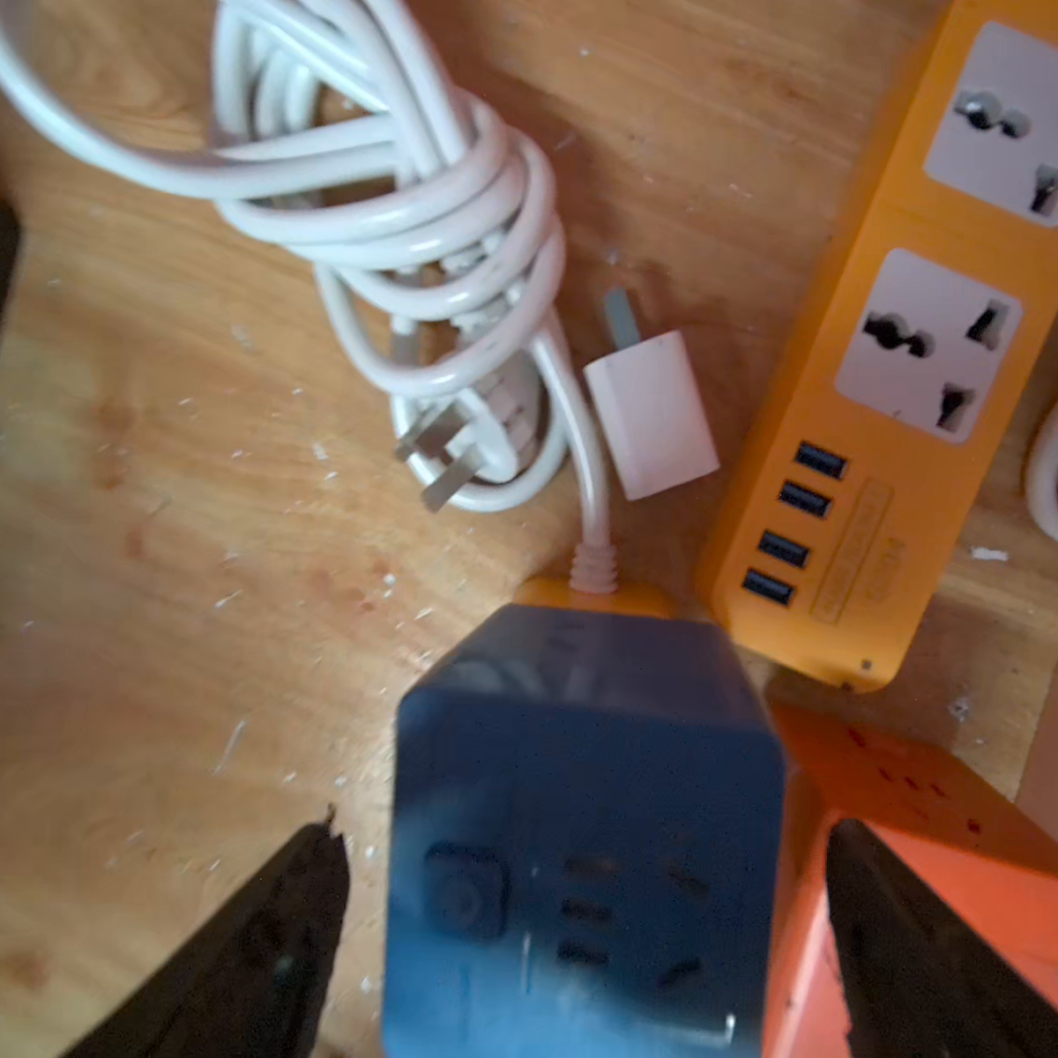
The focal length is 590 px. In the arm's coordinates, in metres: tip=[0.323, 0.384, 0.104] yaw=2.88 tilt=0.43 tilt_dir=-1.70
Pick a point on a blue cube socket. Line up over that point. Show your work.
Blue cube socket: at (589, 751)
Going straight down, the gripper lands at: (584, 854)
Error right in the picture ≈ 0.000 m
Error up in the picture ≈ 0.019 m
Picture right, in the arm's axes = (cos(yaw), sin(yaw)) = (cos(2.88), sin(2.88)) = (-0.966, 0.259)
Picture up, in the arm's axes = (-sin(yaw), cos(yaw)) = (-0.259, -0.966)
Move = error right × picture right + error up × picture up = 0.000 × (-0.966, 0.259) + 0.019 × (-0.259, -0.966) = (-0.005, -0.018) m
Goal = tip + move = (0.323, 0.384) + (-0.005, -0.018) = (0.318, 0.366) m
Distance to move = √((-0.005)² + (-0.018)²) = 0.019 m
Already lined up (within 0.02 m)? 0.019 < 0.02, so yes
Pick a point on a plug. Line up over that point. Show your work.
Plug: at (641, 383)
Going straight down, the gripper lands at: (584, 854)
Error right in the picture ≈ 0.010 m
Error up in the picture ≈ 0.080 m
Picture right, in the arm's axes = (cos(yaw), sin(yaw)) = (cos(2.88), sin(2.88)) = (-0.966, 0.259)
Picture up, in the arm's axes = (-sin(yaw), cos(yaw)) = (-0.259, -0.966)
Move = error right × picture right + error up × picture up = 0.010 × (-0.966, 0.259) + 0.080 × (-0.259, -0.966) = (-0.030, -0.075) m
Goal = tip + move = (0.323, 0.384) + (-0.030, -0.075) = (0.293, 0.309) m
Distance to move = √((-0.030)² + (-0.075)²) = 0.081 m
Already lined up (within 0.02 m)? 0.081 ≥ 0.02, so no
